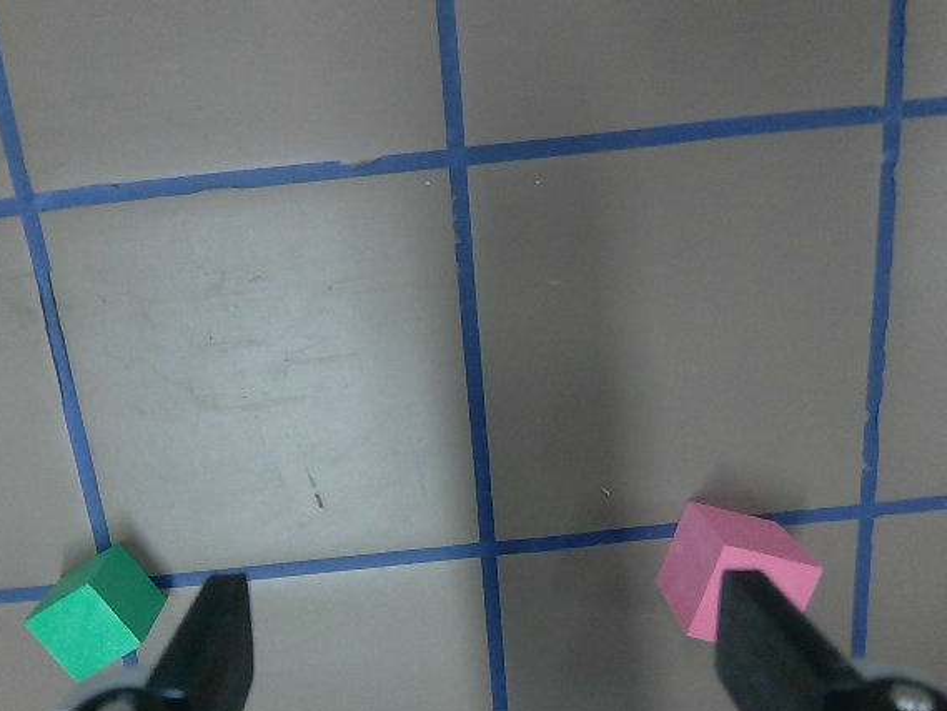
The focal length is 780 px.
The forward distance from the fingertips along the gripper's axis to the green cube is 10 inches.
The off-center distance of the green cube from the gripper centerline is 8 inches left.
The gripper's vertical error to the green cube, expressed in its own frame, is 6 inches down.
